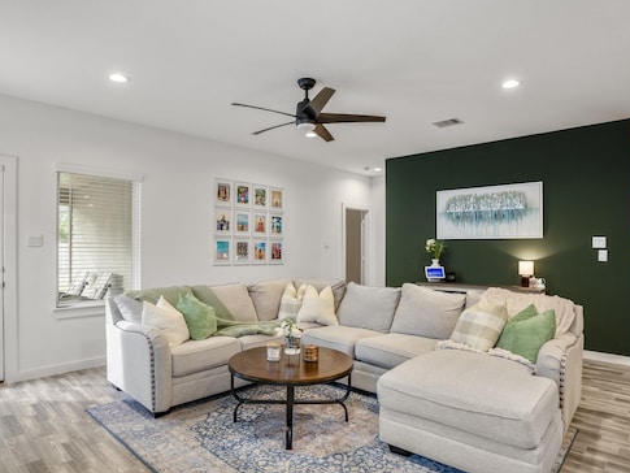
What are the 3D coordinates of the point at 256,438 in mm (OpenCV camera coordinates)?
(-383, 1325, 2626)

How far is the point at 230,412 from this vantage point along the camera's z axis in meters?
3.05

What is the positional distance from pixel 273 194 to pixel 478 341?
405cm

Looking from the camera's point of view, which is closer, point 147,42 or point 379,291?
point 147,42

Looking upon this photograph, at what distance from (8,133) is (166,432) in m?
3.18

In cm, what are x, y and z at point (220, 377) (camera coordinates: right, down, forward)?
(-78, 117, 333)

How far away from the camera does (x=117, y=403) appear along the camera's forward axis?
323cm

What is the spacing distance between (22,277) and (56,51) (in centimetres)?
216

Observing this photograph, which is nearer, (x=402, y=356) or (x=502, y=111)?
(x=402, y=356)

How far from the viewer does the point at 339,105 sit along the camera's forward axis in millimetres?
4177

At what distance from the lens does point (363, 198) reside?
8.17 m

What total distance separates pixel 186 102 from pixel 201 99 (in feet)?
0.62

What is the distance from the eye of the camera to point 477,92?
382 cm

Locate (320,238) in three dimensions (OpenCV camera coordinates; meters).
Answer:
(0.09, 0.04, 7.10)

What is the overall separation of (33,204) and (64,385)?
5.77 feet

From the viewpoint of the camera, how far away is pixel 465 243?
5.79 meters

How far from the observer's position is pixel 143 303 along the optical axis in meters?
3.39

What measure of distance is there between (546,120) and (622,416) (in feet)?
10.1

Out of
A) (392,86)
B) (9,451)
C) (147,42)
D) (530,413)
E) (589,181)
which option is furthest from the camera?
(589,181)

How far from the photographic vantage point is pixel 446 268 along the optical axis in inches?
235

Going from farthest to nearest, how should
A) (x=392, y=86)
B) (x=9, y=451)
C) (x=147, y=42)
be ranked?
(x=392, y=86), (x=147, y=42), (x=9, y=451)

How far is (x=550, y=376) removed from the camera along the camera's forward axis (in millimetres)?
2490

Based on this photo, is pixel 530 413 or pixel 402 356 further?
pixel 402 356
